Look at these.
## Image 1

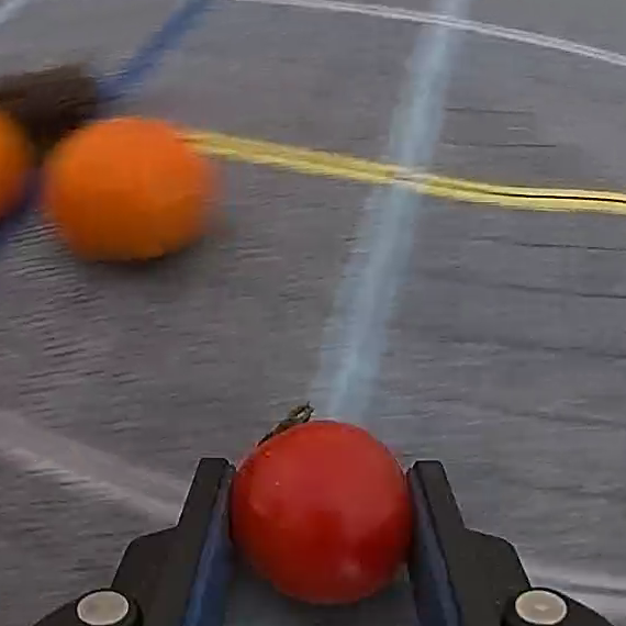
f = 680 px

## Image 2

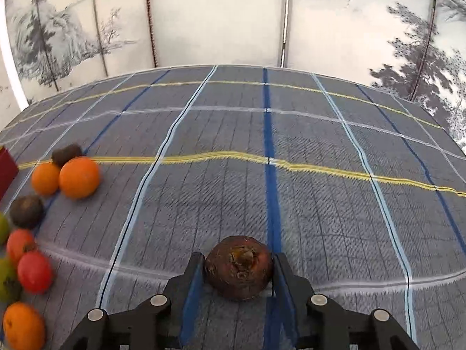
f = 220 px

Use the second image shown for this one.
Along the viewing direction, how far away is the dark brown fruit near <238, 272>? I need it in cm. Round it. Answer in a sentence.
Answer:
The image puts the dark brown fruit near <238, 272> at a depth of 10 centimeters.
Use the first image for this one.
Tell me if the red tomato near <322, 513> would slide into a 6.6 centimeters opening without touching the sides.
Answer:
Yes
